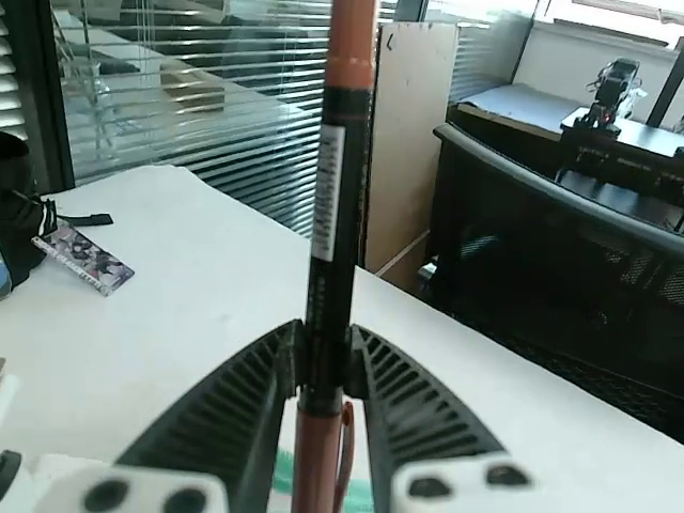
Q: Quick question, how long is the printed card at [87, 260]? No need to be exact.
A: Roughly 0.10 m
Q: how wide is the printed card at [87, 260], more than 0.09 m? Reply YES or NO.
A: NO
Q: depth from camera for the pale board at [412, 140]
No need to be exact.
A: Roughly 1.35 m
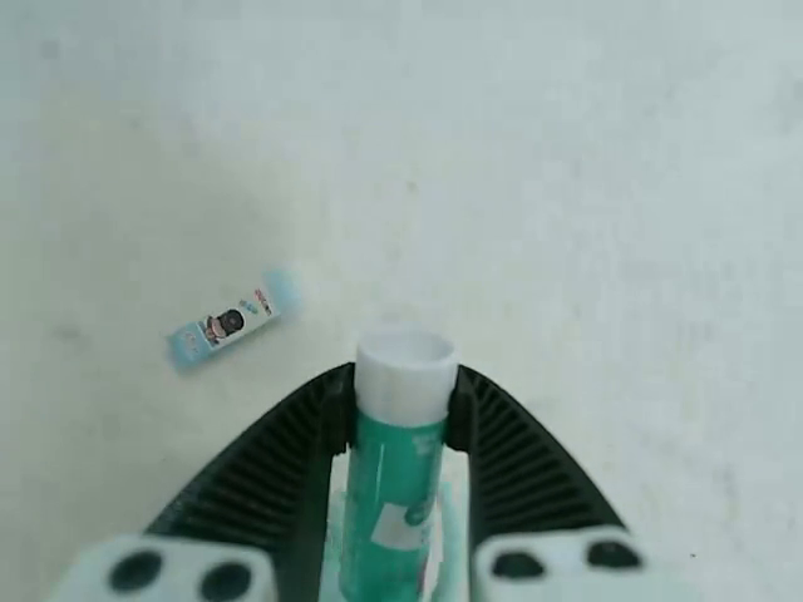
Q: how wide is the white cap at [403, 371], more than 0.009 m? Reply YES or NO.
A: YES
Q: depth from camera for the white cap at [403, 371]
No need to be exact.
A: Roughly 0.11 m
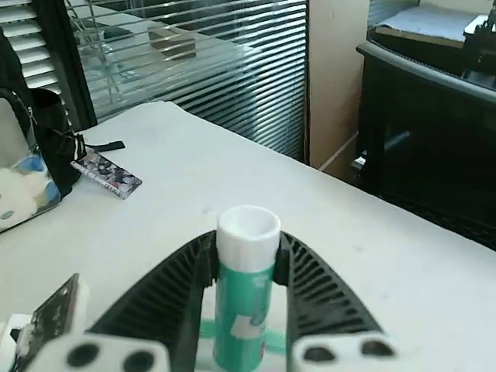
Q: how wide is the tag at [108, 174], more than 0.07 m? Reply YES or NO.
A: NO
Q: depth from camera for the dark bag at [32, 148]
No need to be exact.
A: Roughly 0.46 m
